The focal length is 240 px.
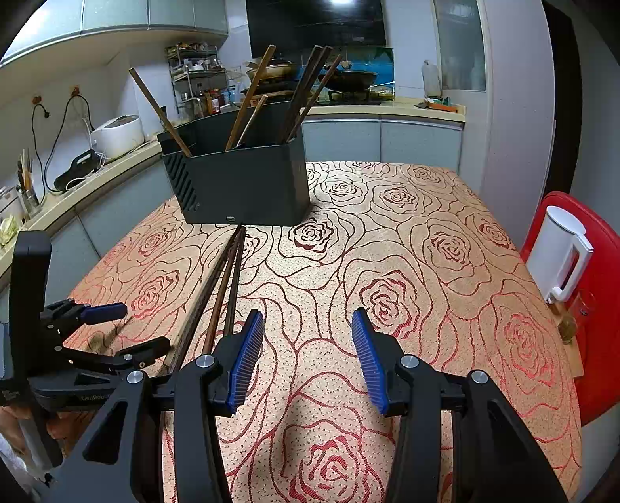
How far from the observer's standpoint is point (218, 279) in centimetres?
25.6

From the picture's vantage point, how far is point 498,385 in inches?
4.83

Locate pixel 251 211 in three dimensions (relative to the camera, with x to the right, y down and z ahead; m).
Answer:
(-0.082, -0.057, 0.331)

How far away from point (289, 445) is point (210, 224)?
33.3 cm

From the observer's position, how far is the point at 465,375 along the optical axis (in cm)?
13.8

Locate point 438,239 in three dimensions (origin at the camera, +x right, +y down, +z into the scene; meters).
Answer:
(0.161, -0.015, 0.275)

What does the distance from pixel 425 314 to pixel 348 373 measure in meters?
0.09

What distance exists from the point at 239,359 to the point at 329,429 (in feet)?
0.32

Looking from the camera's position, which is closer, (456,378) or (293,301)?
(456,378)

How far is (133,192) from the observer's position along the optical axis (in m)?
0.69

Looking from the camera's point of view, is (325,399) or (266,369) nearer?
(325,399)

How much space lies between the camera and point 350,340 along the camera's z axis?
0.600ft

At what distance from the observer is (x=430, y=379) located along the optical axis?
66 mm

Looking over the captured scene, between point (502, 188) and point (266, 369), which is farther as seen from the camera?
point (502, 188)

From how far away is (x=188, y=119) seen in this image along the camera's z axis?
1.20 metres

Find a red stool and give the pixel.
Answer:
[603,312]

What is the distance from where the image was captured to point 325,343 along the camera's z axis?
183 millimetres

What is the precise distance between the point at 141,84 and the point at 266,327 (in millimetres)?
316
